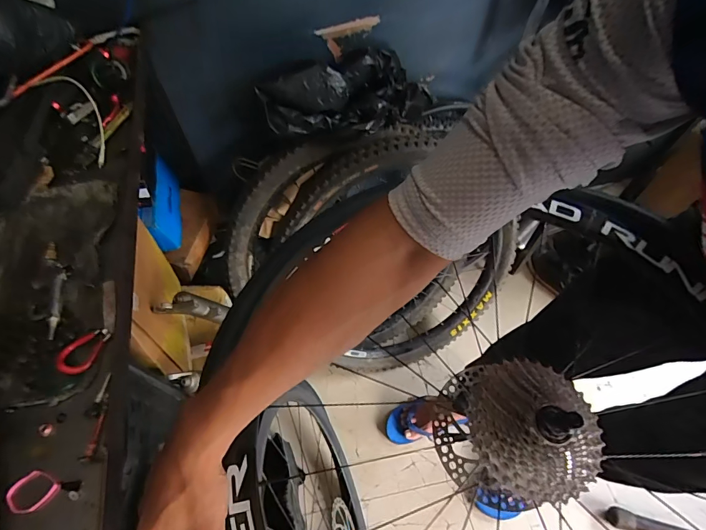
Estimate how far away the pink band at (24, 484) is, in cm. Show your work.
Edge pixels: (8, 509), (54, 477)
Physical size ≈ 4.8 cm
Size in pixels = √((54 − 8)² + (509 − 477)²) = 56 px
Focal length ≈ 390 px
Depth = focal length × physical size / size in pixels = 390 × 4.8 / 56 = 33.4 cm
